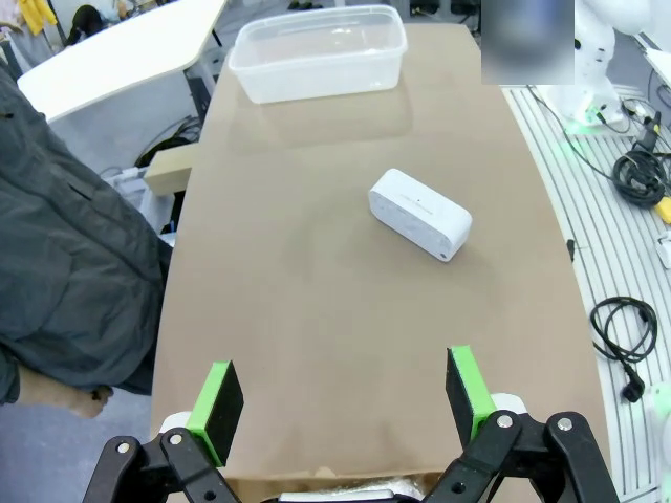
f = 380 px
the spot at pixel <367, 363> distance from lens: 454 mm
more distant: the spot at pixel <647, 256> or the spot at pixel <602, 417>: The spot at pixel <647, 256>
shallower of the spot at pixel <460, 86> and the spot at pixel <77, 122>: The spot at pixel <460, 86>
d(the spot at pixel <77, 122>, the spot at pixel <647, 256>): 3473 mm
